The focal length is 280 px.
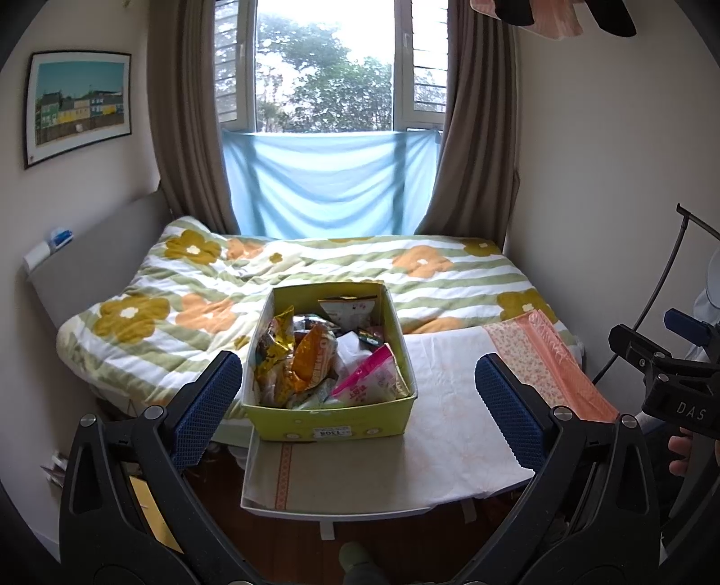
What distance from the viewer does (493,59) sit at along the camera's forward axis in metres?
1.047

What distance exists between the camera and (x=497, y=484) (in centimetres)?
29.8

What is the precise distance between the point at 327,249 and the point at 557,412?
52.83 inches

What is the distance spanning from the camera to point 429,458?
1.181 ft

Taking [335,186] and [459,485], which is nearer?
[459,485]

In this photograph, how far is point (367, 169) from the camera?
156.7cm

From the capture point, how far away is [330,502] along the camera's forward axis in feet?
0.966

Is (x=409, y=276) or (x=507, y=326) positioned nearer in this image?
(x=507, y=326)

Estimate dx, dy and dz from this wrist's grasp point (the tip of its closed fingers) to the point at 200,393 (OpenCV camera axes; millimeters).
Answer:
(-53, 4, -54)

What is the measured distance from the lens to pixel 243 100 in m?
1.279

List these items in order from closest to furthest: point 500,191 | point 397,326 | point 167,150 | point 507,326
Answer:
1. point 397,326
2. point 507,326
3. point 167,150
4. point 500,191

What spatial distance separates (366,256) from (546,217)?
3.101 feet

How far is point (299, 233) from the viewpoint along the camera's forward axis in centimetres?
172.8

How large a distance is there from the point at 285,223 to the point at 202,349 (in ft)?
3.503

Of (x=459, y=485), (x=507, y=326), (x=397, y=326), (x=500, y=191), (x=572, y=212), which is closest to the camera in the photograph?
(x=459, y=485)

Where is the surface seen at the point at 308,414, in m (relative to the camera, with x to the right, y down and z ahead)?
(-0.066, 0.176, 0.322)

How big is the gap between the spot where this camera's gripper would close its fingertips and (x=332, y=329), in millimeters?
401

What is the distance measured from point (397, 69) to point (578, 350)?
1.656 m

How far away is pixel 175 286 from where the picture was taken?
917 millimetres

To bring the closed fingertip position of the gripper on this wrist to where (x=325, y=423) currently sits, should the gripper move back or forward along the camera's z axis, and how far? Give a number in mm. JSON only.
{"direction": "forward", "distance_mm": 207}

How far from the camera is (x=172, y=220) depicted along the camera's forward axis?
133.8 cm

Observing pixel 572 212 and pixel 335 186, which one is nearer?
pixel 572 212

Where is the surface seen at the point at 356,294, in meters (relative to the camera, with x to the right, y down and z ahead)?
(-0.007, 0.037, 0.604)

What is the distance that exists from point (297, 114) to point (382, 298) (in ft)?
4.353

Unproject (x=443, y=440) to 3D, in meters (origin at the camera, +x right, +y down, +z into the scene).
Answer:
(0.139, 0.269, 0.386)

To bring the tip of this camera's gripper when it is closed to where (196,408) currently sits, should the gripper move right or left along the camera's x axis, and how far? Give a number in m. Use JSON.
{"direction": "left", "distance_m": 0.053}

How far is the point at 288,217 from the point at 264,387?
4.666ft
